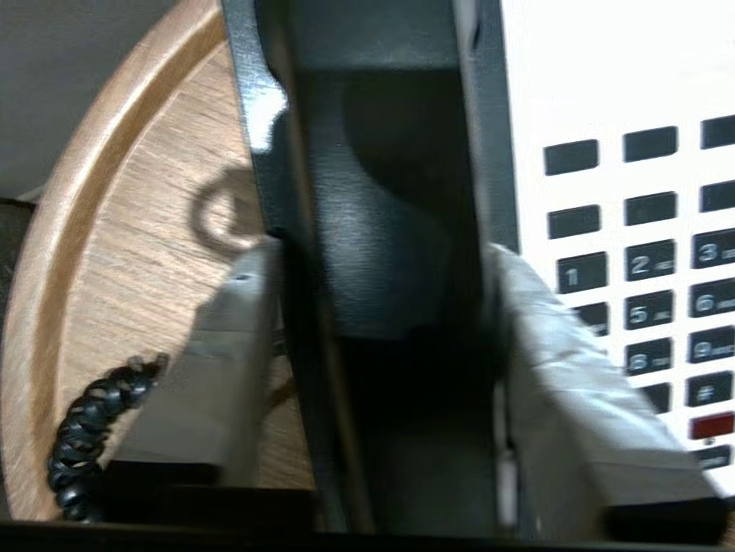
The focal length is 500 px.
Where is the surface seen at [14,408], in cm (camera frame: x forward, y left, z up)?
(16.6, 12.5, -4.7)

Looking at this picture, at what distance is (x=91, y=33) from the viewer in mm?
309

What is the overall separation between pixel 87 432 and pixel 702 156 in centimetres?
21.1

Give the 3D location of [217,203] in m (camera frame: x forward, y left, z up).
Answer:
(0.175, 0.054, 0.026)

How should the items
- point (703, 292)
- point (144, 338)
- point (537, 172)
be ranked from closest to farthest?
point (537, 172) < point (703, 292) < point (144, 338)

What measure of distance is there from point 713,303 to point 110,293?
19.5 cm

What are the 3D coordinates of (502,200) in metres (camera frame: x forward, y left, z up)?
(0.118, -0.031, 0.017)

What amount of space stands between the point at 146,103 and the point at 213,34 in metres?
0.032

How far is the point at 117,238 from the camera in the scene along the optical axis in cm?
17.4

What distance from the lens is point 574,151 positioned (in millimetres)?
127

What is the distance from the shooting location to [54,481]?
162 millimetres

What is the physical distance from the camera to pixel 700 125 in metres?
0.143

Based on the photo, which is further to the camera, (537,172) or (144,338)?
(144,338)

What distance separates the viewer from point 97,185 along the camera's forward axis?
16.9cm

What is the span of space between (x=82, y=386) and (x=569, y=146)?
176mm

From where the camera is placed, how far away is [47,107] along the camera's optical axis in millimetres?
380

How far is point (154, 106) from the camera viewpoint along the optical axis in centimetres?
16.6

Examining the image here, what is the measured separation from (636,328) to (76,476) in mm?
182

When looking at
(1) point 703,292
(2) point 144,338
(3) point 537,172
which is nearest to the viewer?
(3) point 537,172

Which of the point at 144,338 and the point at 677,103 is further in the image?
the point at 144,338

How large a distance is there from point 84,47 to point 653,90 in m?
0.337

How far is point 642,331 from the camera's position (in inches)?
5.36

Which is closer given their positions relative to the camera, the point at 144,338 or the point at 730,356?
the point at 730,356
